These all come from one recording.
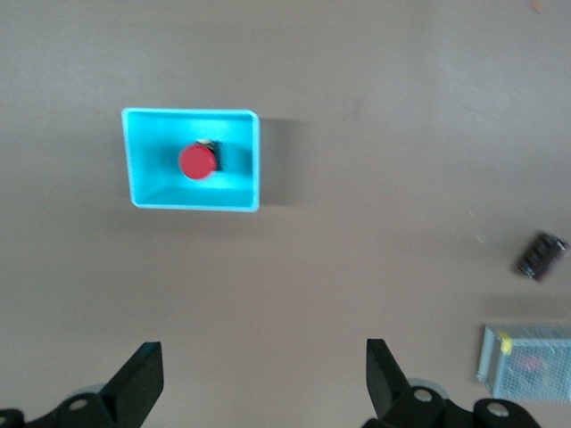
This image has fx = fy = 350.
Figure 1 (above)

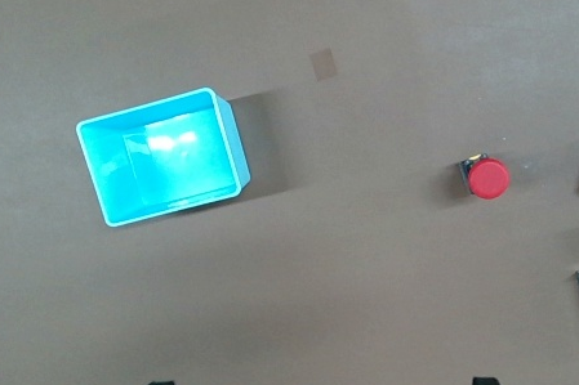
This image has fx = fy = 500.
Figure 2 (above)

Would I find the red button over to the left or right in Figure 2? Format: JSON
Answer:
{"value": "right"}
